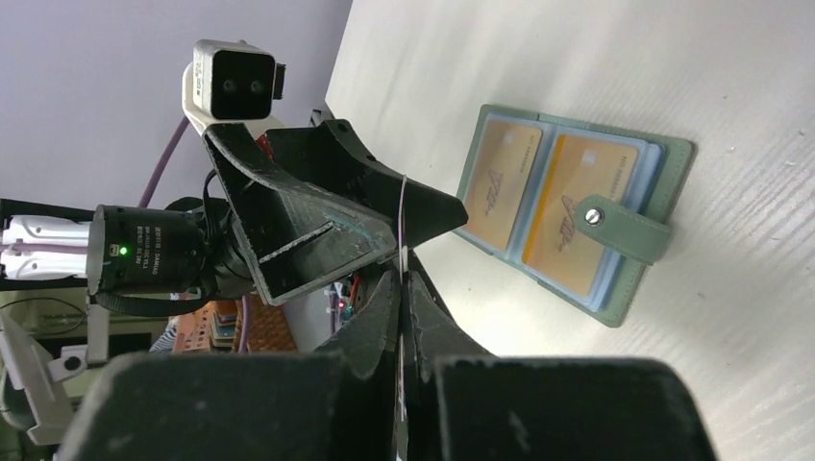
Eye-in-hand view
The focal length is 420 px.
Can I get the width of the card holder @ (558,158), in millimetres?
Close to 101 millimetres.

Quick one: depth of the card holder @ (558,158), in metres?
0.254 metres.

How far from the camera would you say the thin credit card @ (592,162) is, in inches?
The camera is 9.2 inches from the thin credit card @ (592,162).

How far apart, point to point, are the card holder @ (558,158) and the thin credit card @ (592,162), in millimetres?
About 24 millimetres, straight-line.

